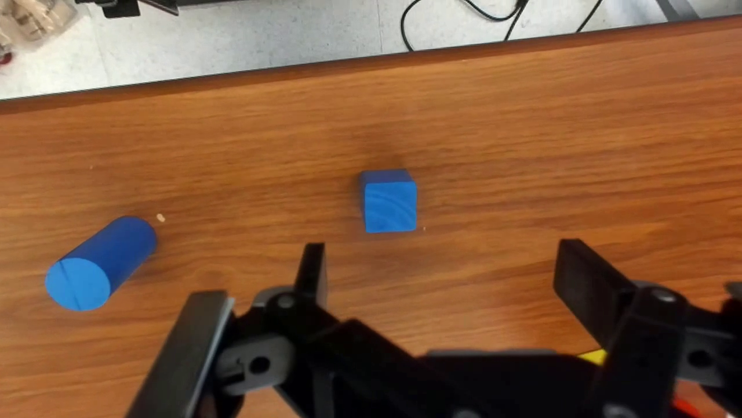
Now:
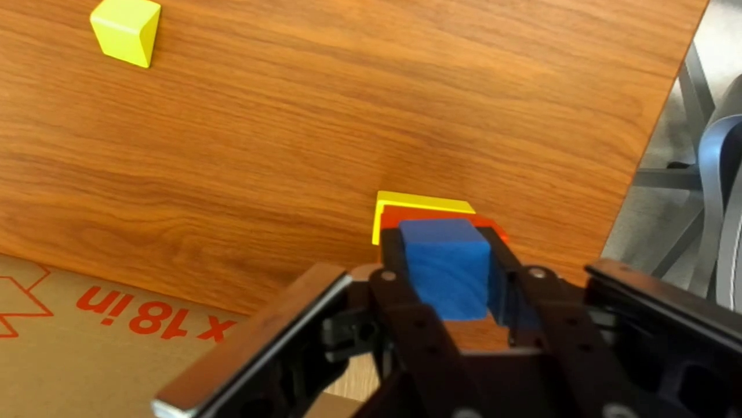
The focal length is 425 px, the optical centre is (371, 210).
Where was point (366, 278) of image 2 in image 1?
on the gripper
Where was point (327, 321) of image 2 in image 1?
on the gripper
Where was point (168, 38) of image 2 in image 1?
hidden
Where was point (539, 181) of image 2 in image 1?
hidden
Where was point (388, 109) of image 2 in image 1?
[522, 304]
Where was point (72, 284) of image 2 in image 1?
out of view
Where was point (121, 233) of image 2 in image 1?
out of view
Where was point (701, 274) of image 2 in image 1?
out of view
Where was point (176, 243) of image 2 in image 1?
out of view
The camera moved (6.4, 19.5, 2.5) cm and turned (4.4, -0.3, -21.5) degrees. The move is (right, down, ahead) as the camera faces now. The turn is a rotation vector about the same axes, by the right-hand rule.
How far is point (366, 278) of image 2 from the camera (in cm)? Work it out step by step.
In image 1: it moves with the camera, so can't triangulate
Depth ≈ 13.0 cm
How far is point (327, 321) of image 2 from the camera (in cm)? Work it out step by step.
In image 1: it moves with the camera, so can't triangulate
Depth ≈ 11.6 cm
